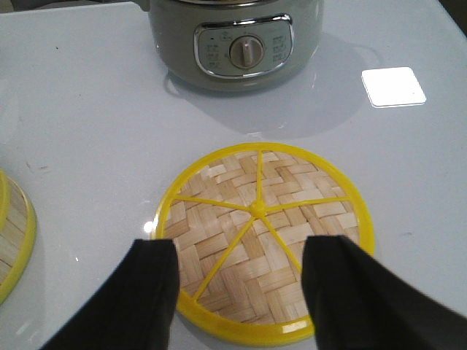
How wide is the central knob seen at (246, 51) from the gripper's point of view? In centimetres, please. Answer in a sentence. The central knob seen at (246, 51) is approximately 4.1 cm in width.
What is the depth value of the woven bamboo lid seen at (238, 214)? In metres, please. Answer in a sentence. Looking through the camera, the woven bamboo lid seen at (238, 214) is about 0.357 m away.
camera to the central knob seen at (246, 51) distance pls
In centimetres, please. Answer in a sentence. The estimated depth of the central knob seen at (246, 51) from the camera is 42.7 cm.
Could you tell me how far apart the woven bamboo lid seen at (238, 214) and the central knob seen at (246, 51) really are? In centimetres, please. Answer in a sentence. The woven bamboo lid seen at (238, 214) and the central knob seen at (246, 51) are 19.8 cm apart.
